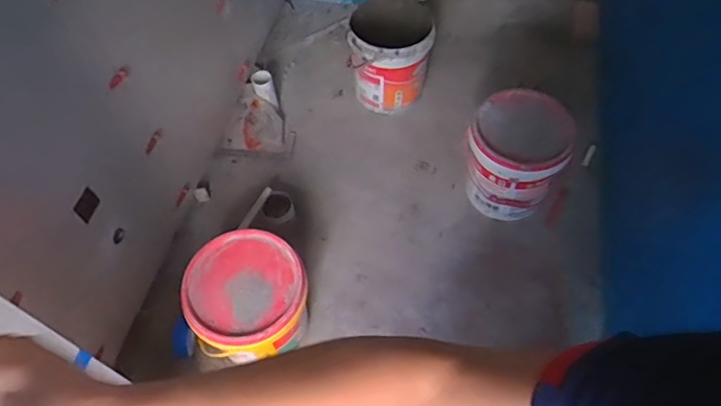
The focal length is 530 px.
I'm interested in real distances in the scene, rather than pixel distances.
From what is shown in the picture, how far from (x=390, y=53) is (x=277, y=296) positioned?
0.976m

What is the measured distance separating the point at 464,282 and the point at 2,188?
4.348 ft

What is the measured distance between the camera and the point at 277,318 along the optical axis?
135.1 cm

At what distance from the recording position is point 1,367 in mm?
313

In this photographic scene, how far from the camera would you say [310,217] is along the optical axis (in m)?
1.924

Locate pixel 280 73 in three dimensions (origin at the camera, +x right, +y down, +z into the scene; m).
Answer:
(-0.338, -0.545, 2.235)

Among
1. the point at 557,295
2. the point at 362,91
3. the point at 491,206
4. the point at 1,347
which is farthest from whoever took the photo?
the point at 362,91

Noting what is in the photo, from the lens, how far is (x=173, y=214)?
5.734 ft

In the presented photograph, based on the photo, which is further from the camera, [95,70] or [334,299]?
[334,299]

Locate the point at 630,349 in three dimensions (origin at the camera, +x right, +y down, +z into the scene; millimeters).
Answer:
(170, 92, 334)

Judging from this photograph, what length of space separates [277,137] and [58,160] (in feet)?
2.806

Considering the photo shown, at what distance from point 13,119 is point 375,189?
115.5 cm

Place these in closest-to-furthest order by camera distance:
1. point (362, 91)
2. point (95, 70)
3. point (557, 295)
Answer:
point (95, 70), point (557, 295), point (362, 91)

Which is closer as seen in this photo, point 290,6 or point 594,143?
point 594,143

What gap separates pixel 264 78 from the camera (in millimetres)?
2011

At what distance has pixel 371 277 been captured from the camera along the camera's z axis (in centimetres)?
177.5

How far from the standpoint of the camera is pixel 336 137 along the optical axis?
2.151 metres

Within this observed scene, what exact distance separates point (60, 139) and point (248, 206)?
71.4cm

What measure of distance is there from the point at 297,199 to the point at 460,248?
625 mm

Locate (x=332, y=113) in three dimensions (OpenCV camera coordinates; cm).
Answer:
(-11.2, -35.6, 211.3)

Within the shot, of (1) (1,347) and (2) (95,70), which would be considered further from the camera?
(2) (95,70)

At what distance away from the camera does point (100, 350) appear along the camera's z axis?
1.410 meters

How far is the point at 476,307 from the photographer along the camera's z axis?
1736mm
